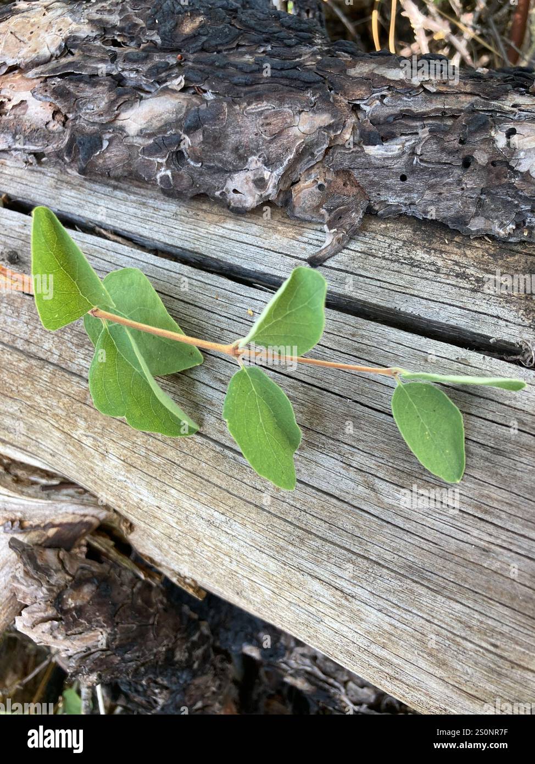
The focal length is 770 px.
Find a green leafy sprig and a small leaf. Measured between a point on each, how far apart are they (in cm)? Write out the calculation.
Green leafy sprig: pixel (249, 390), depth ≈ 21.1 cm
Small leaf: pixel (466, 380), depth ≈ 19.9 cm
Difference across the image ≈ 5.6 cm
Depth difference = 21.1 − 19.9 = 1.2 cm
Distance = √(difference across the image² + depth difference²) = √(5.6² + 1.2²) = 5.7 cm
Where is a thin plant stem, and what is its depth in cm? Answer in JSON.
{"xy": [233, 347], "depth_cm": 20.7}
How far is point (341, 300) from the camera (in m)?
0.244
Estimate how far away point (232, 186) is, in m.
0.252
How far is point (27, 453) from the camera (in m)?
0.274
